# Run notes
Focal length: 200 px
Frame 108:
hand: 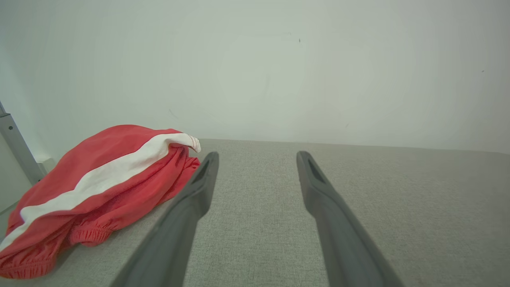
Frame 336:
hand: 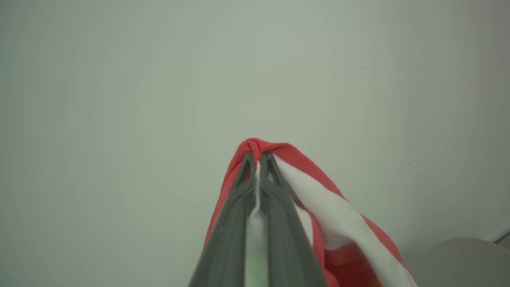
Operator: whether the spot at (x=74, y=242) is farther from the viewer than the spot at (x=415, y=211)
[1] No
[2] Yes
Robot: [1] No
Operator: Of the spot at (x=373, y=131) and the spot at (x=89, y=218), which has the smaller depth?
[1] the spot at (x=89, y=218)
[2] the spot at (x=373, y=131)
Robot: [1] the spot at (x=89, y=218)
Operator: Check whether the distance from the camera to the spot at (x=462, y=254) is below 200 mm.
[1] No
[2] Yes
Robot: [1] No
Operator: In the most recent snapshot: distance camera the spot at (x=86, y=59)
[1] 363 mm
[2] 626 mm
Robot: [1] 363 mm
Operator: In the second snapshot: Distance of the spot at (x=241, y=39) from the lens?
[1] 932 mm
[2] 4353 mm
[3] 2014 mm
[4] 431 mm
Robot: [4] 431 mm
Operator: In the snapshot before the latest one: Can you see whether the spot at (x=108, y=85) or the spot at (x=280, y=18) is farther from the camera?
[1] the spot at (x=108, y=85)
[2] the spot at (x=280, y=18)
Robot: [1] the spot at (x=108, y=85)
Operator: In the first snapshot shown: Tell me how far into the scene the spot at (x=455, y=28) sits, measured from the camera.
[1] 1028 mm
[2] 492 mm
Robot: [2] 492 mm
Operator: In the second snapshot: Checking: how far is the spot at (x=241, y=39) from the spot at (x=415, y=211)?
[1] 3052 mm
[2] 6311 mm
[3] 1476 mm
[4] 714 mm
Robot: [4] 714 mm
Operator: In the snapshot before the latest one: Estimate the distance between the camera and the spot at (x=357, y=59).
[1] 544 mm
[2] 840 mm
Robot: [1] 544 mm
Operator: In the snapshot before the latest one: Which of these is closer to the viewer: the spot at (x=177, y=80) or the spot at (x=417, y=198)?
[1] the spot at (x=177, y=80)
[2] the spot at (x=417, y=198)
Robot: [2] the spot at (x=417, y=198)
